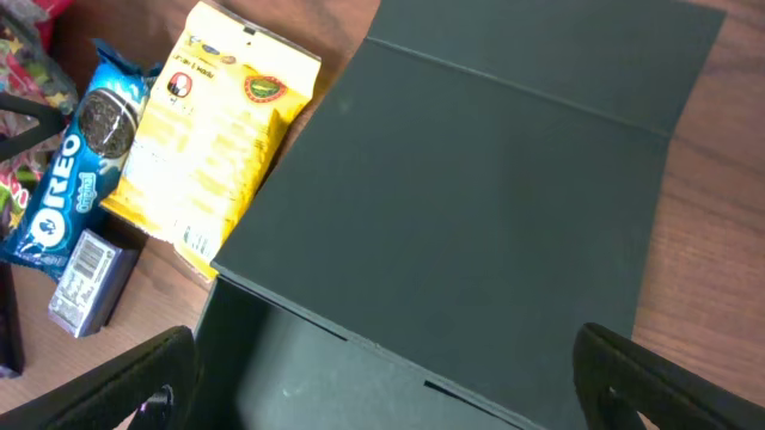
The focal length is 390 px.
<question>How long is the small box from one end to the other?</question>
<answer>Lengthwise, the small box comes in at around 8.3 cm.</answer>
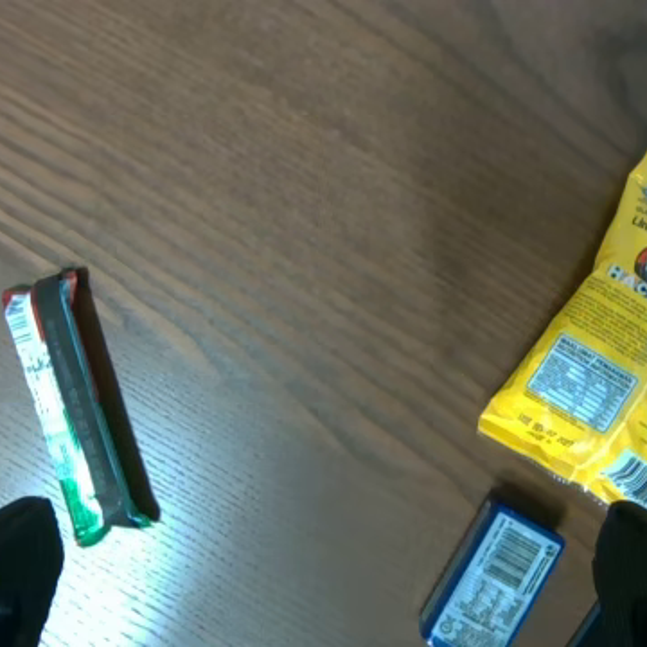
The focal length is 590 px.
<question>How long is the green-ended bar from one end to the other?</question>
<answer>Lengthwise, the green-ended bar comes in at around 12.8 cm.</answer>
